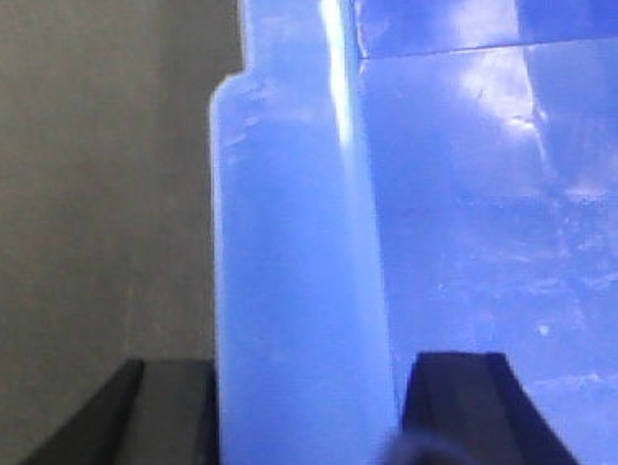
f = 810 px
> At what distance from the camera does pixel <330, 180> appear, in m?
Roughly 0.119 m.
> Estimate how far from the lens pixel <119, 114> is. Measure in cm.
I'd say 44.7 cm.
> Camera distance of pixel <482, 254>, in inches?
Its depth is about 11.2 in.
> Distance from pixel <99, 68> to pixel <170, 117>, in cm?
It comes to 6.5 cm.
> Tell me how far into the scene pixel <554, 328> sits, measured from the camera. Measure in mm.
Its depth is about 274 mm.
